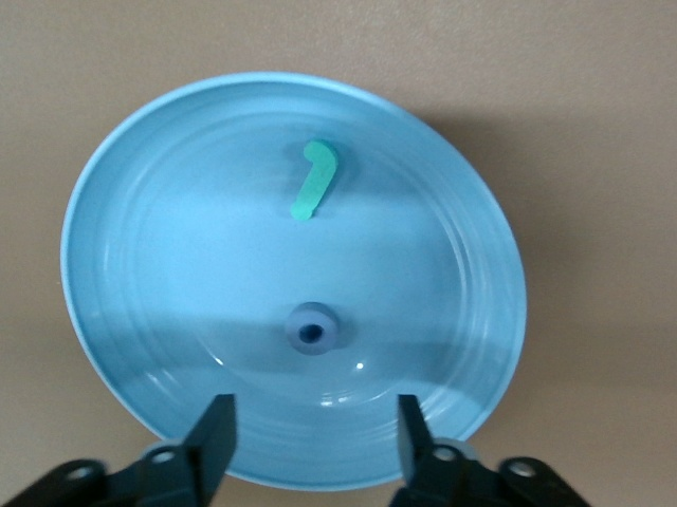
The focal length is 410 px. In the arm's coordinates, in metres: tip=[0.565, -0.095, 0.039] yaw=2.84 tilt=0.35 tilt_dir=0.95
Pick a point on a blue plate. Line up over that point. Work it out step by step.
Blue plate: at (159, 275)
Where the gripper would land: (329, 355)
Error right in the picture ≈ -0.079 m
Error up in the picture ≈ 0.040 m
Picture right, in the arm's axes = (cos(yaw), sin(yaw)) = (cos(2.84), sin(2.84)) = (-0.955, 0.297)
Picture up, in the arm's axes = (-sin(yaw), cos(yaw)) = (-0.297, -0.955)
Move = error right × picture right + error up × picture up = -0.079 × (-0.955, 0.297) + 0.040 × (-0.297, -0.955) = (0.064, -0.062) m
Goal = tip + move = (0.565, -0.095) + (0.064, -0.062) = (0.629, -0.157) m
Length of the move = √(0.064² + (-0.062)²) = 0.089 m
Lined up to begin with (within 0.02 m)? 0.089 ≥ 0.02, so no
